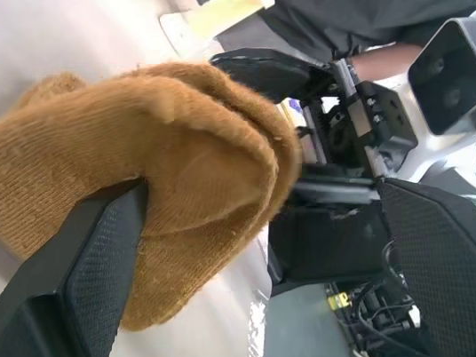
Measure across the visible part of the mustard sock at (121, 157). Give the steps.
True size: about 9.5 cm
Edges: (43, 81), (229, 263)
Size in the image = sqrt((229 - 43)^2 + (263 - 81)^2) = 260 px
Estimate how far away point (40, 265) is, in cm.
6.2
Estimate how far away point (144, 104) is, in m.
0.08
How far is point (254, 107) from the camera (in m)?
0.10
